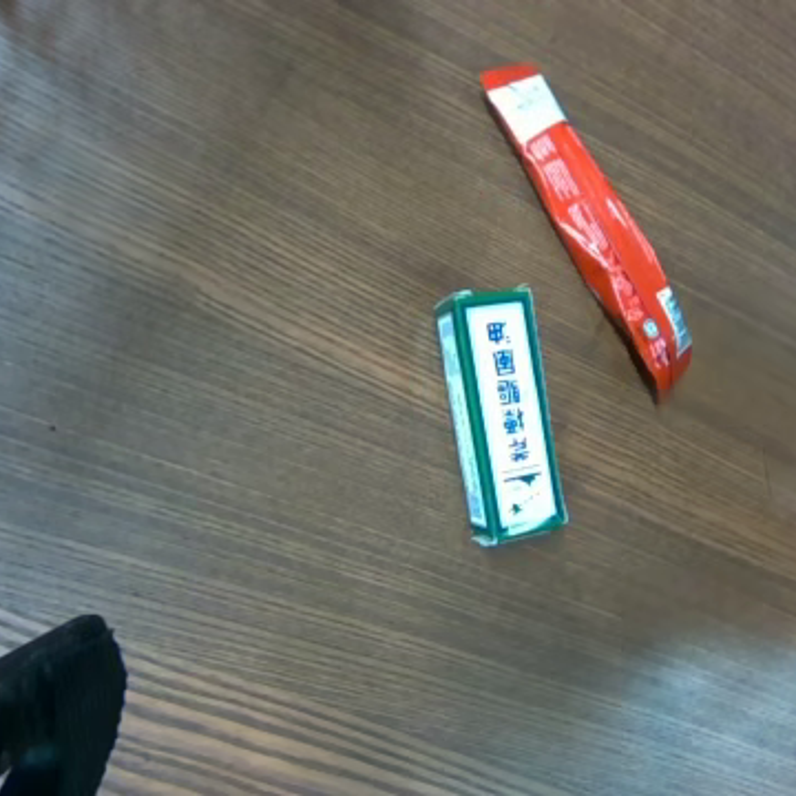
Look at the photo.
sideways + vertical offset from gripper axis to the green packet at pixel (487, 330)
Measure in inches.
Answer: right: 0.1; down: 0.9
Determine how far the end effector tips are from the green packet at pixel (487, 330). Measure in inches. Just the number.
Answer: 7.3
